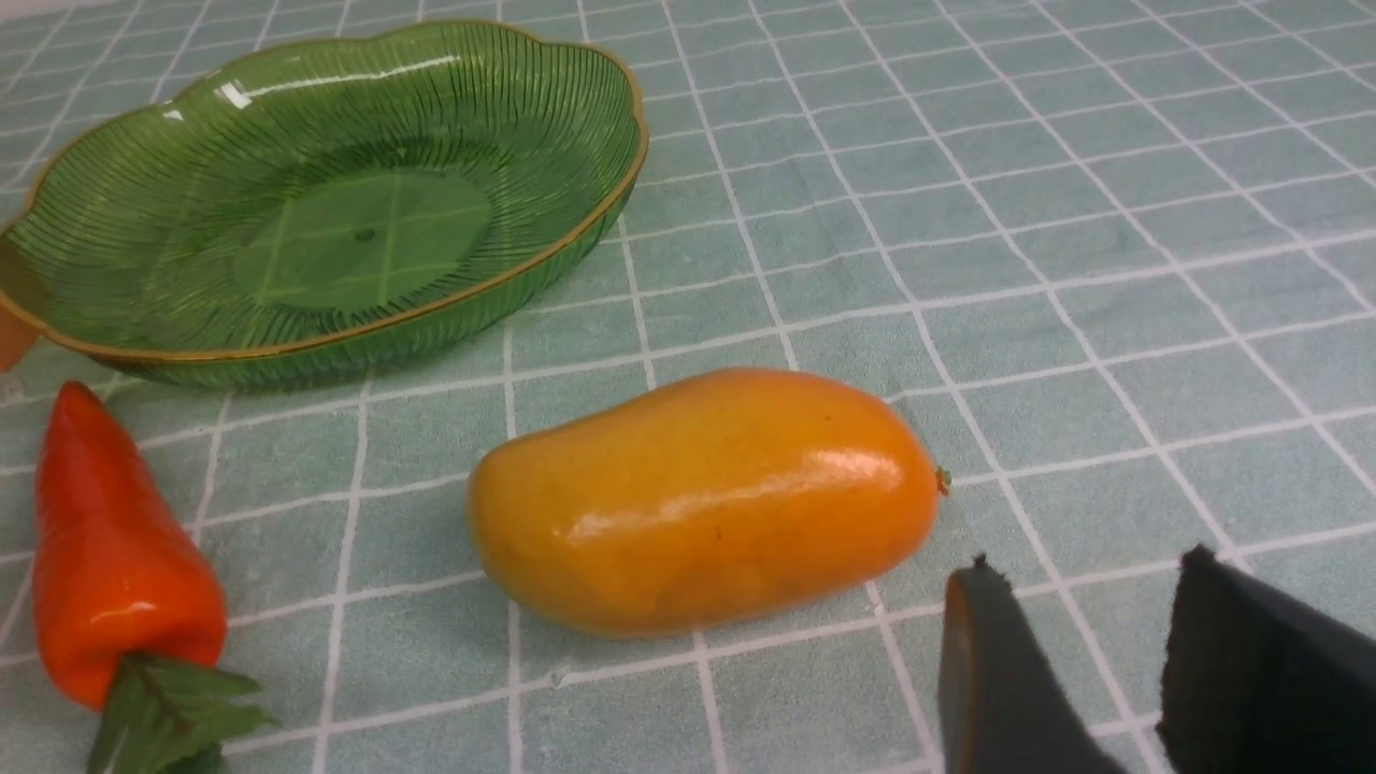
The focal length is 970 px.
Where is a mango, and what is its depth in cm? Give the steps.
Pixel: (690, 512)
Opposite edges: (484, 568), (918, 440)
Span in pixels = √((918 − 484)² + (568 − 440)²) = 452 px
True span ≈ 11.2 cm
Distance = focal length × true span ÷ span in pixels = 970 × 11.2 ÷ 452 = 24.0 cm
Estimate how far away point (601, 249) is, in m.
0.391
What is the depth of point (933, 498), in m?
0.244
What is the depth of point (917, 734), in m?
0.226
